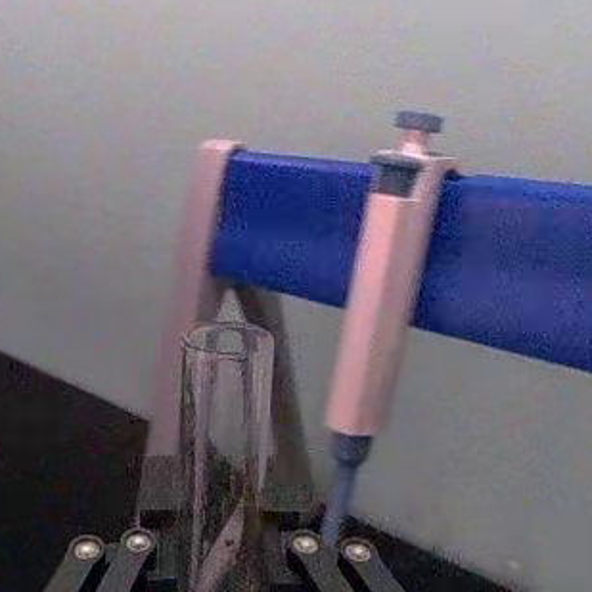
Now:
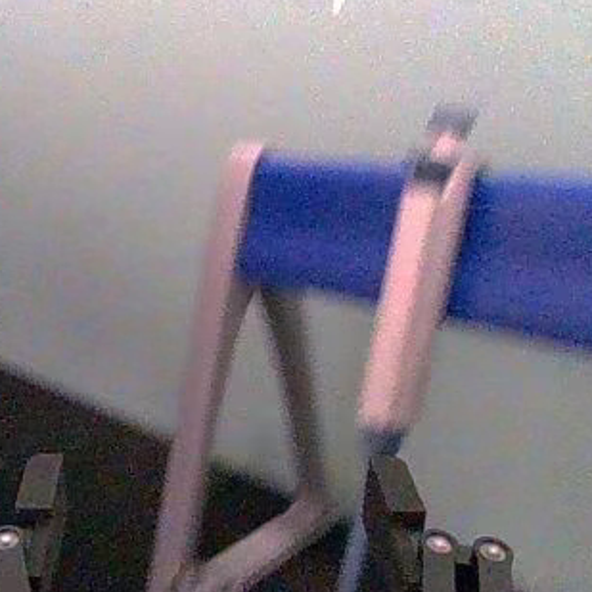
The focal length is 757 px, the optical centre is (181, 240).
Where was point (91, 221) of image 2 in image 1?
[73, 207]
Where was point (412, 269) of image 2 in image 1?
[377, 278]
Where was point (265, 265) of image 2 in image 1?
[235, 264]
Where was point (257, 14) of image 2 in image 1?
out of view
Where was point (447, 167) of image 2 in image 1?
[413, 173]
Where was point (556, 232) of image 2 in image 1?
[528, 239]
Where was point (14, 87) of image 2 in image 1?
out of view
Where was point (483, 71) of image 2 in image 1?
[464, 57]
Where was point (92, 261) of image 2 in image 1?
[76, 248]
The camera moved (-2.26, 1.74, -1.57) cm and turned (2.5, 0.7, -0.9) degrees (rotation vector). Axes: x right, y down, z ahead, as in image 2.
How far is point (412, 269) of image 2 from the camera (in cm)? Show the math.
Same point in image 1: (377, 278)
Lens distortion: small
Without the rotation = (377, 278) rotated by (-2.5, -0.7, 0.9) degrees = (367, 314)
Disparity in x = 367 − 412 = -45 px
Pixels from centre = 367 − 181 = 186 px
Depth = (focal length × move right − pixels from centre × move ahead) ÷ disparity = (757 × (-2.26) − 186 × (-1.57)) ÷ (-45) = (-1710.82 − (-292.02)) ÷ (-45) = -1418.8 ÷ (-45) = 31.5 cm
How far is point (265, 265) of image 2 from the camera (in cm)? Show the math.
Same point in image 1: (235, 264)
Lens distortion: small
Without the rotation = (235, 264) rotated by (-2.5, -0.7, 0.9) degrees = (225, 298)
Disparity in x = 225 − 265 = -40 px
Pixels from centre = 225 − 181 = 44 px
Depth = (focal length × move right − pixels from centre × move ahead) ÷ disparity = (757 × (-2.26) − 44 × (-1.57)) ÷ (-40) = (-1710.82 − (-69.08)) ÷ (-40) = -1641.74 ÷ (-40) = 41.0 cm
